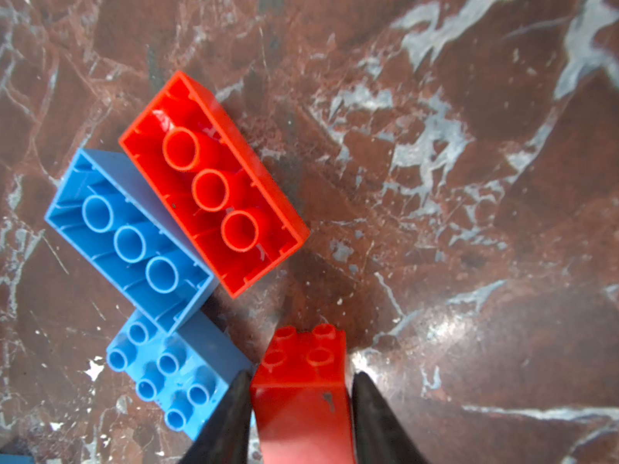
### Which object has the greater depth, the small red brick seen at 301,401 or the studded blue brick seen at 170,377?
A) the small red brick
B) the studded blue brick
B) the studded blue brick

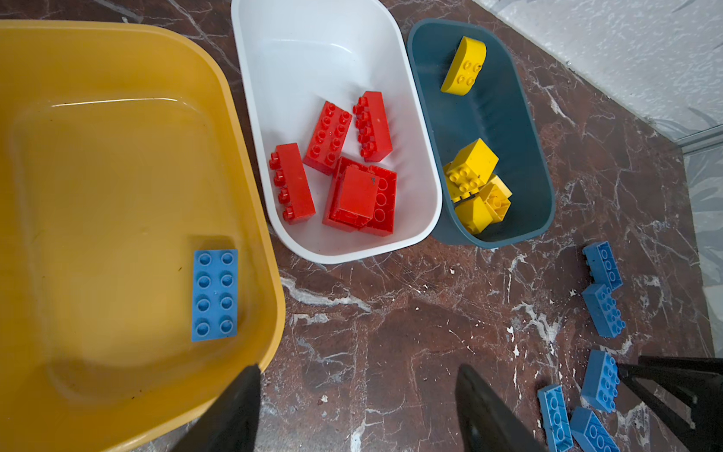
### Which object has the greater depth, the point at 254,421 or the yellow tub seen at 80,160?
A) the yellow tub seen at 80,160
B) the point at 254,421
A) the yellow tub seen at 80,160

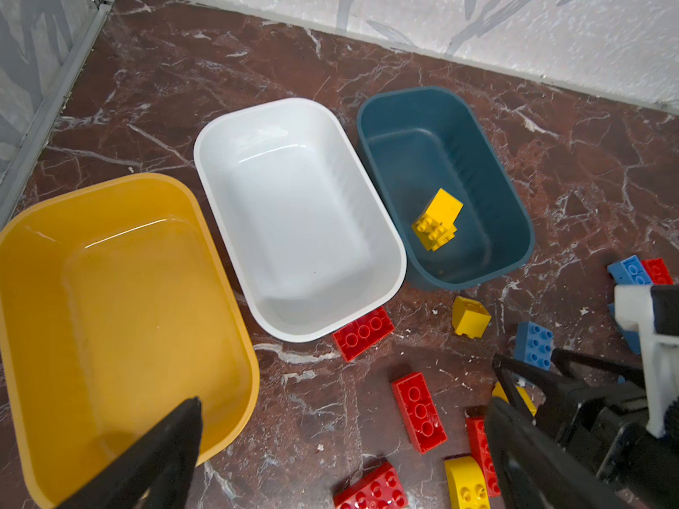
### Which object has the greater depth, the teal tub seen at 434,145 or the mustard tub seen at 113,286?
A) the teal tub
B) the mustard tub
A) the teal tub

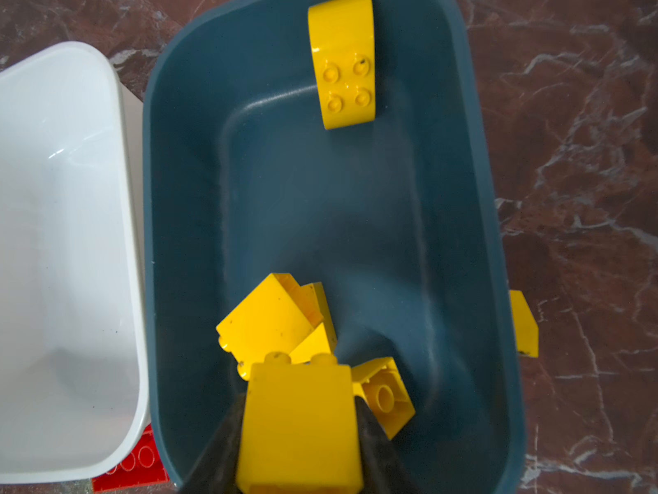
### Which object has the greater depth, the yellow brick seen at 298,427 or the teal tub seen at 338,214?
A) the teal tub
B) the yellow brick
A) the teal tub

